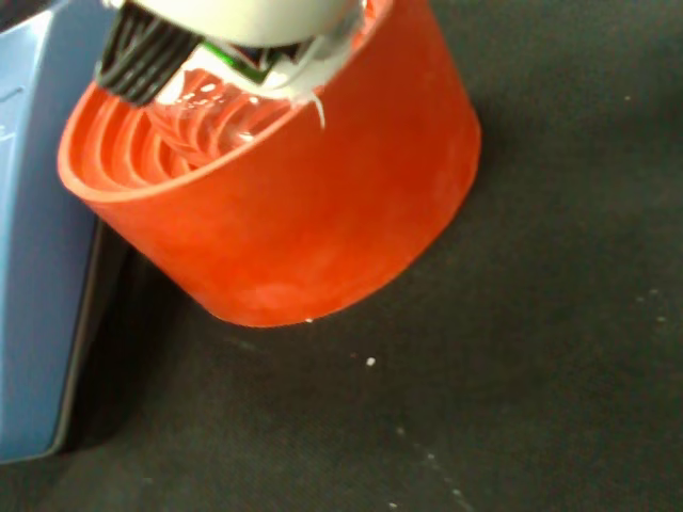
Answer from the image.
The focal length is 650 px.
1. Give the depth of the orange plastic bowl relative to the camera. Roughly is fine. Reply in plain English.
The distance from the camera to the orange plastic bowl is 13 cm.
